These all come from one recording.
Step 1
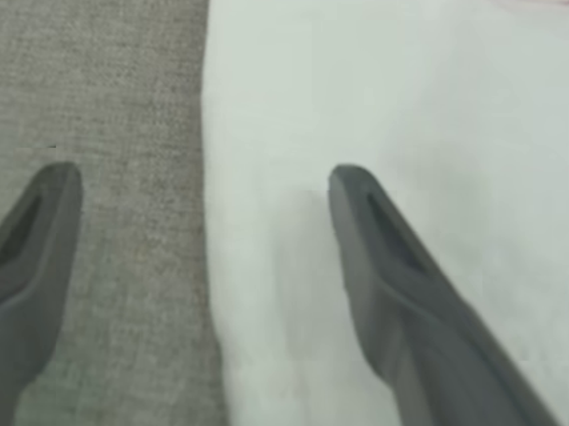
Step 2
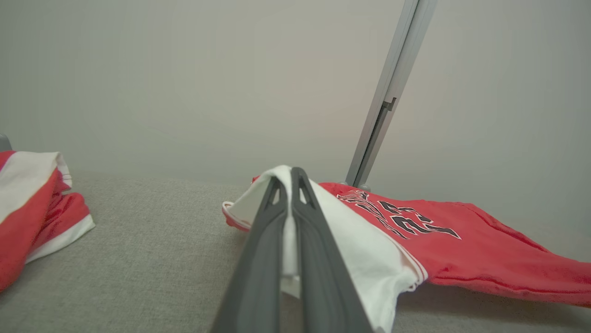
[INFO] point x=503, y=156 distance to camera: 66.0cm
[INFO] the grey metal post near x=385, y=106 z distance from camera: 59.6cm
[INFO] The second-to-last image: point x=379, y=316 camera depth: 8.7cm
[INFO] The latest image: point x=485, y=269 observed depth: 23.4cm
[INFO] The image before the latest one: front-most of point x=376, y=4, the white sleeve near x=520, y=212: the white sleeve near x=520, y=212
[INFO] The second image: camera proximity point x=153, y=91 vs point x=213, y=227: point x=213, y=227
